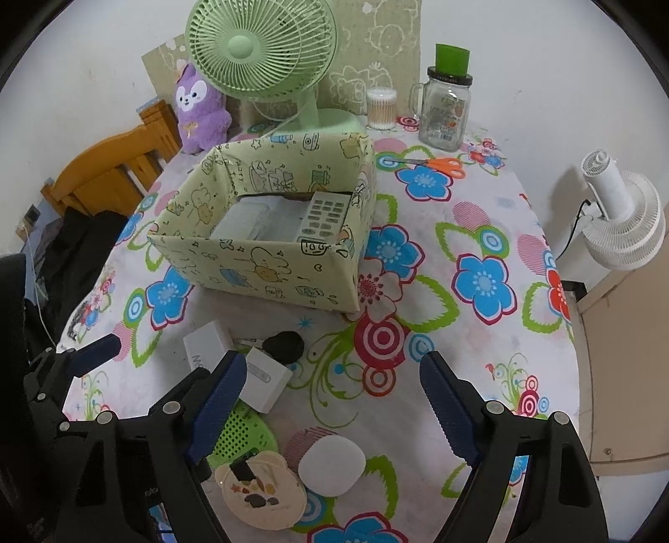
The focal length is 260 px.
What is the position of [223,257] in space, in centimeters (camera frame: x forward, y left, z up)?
(18.8, 8.6, 2.2)

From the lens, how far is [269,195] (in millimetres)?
327

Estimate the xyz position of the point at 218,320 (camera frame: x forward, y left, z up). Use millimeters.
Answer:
(254, 122, -37)

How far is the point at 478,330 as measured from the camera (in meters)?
0.218

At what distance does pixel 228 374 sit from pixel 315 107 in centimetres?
43.3

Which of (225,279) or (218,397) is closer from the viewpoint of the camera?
(218,397)

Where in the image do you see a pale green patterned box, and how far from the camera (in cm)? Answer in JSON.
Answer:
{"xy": [267, 267], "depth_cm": 18.4}

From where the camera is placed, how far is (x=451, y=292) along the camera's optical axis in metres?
0.241

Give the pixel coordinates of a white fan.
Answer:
(623, 225)

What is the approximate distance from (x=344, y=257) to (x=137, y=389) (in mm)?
282

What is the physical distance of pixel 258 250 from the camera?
0.170m

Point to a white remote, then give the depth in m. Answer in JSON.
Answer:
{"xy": [324, 219], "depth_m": 0.266}

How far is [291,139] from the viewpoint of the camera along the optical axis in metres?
0.243

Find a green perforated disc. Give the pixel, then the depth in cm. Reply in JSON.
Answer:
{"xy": [242, 435], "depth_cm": 18.7}

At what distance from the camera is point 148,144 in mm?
468

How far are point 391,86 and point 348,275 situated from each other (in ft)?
1.484

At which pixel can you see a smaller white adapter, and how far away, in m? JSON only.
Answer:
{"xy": [265, 382], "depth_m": 0.195}

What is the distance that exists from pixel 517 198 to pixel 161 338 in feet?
1.704

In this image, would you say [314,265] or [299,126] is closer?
[314,265]

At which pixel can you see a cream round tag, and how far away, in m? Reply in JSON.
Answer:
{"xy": [261, 492], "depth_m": 0.155}

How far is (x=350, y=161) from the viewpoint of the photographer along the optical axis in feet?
0.823

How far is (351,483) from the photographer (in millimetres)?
156

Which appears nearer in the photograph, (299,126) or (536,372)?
(536,372)
